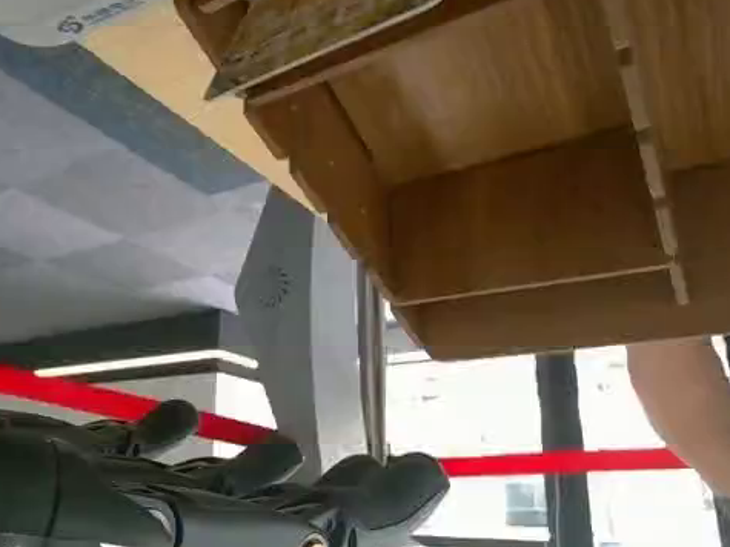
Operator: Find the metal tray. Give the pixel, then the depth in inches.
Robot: I can't spot any metal tray.
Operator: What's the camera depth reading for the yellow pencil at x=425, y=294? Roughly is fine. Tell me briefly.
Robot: I don't see the yellow pencil anywhere in the frame.
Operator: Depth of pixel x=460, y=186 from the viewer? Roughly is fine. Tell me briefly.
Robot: The depth is 11 inches.
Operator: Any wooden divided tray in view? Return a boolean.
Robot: true
